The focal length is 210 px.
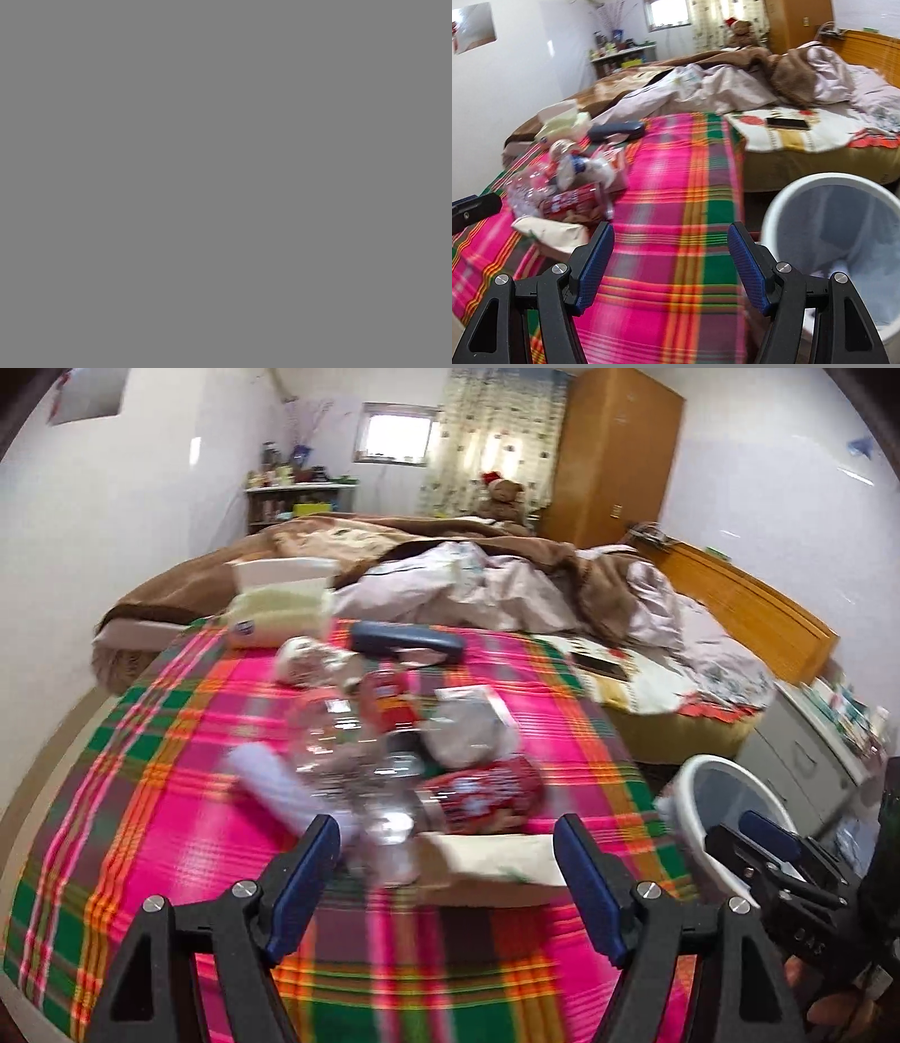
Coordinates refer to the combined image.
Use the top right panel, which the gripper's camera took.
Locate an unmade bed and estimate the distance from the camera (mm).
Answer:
(794, 93), 725 mm

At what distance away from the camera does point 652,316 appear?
15.8 cm

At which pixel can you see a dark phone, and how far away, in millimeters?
(787, 124), 629 millimeters

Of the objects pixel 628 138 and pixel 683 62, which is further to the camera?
pixel 683 62

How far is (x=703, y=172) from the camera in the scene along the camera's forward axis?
0.31m

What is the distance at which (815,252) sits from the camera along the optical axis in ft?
0.97

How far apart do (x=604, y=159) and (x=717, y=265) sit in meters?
0.21

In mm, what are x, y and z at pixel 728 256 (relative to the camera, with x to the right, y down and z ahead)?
(52, 73, 197)

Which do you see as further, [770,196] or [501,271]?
[770,196]

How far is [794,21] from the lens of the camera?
1229mm

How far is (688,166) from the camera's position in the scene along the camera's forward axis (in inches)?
12.86

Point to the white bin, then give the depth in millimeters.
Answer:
(843,254), 270 millimeters

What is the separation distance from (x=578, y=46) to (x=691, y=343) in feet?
8.43

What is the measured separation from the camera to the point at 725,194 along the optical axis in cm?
26.5

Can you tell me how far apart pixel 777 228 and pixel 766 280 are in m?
0.16

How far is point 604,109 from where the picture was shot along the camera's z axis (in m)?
0.65

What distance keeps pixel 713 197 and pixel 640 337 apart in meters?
0.18

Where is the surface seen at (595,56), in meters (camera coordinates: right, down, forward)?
(-0.953, -1.503, 2.090)

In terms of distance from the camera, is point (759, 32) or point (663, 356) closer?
point (663, 356)

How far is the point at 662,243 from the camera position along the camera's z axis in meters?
0.22
